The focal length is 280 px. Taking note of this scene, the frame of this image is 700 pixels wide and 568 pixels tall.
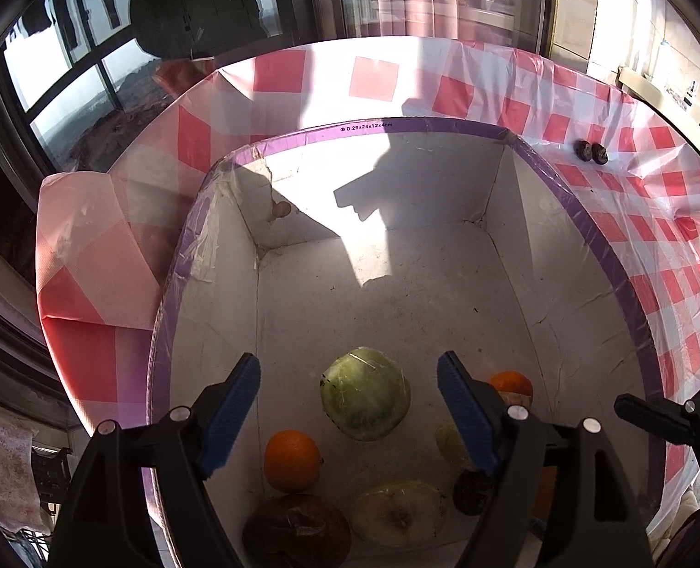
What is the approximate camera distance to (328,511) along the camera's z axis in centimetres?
12.9

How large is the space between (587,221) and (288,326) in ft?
0.806

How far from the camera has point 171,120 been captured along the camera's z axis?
16.0cm

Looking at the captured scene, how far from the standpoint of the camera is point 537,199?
17.9cm

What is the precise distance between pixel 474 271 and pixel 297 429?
8.16 inches

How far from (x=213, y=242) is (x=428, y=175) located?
18.6cm

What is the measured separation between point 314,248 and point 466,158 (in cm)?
16.8

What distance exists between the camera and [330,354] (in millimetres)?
224

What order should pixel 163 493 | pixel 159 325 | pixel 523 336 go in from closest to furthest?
pixel 163 493
pixel 159 325
pixel 523 336

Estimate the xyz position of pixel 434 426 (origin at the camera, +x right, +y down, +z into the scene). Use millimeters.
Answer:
(63, 106, 186)

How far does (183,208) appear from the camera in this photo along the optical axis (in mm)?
185

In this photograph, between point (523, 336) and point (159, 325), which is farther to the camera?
point (523, 336)

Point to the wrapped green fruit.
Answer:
[364,400]

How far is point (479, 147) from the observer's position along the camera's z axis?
20.2cm

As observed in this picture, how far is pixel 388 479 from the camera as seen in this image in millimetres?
168

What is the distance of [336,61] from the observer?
24.8 centimetres

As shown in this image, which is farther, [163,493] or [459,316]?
[459,316]

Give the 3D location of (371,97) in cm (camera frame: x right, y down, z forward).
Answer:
(2.7, -22.8, 29.1)
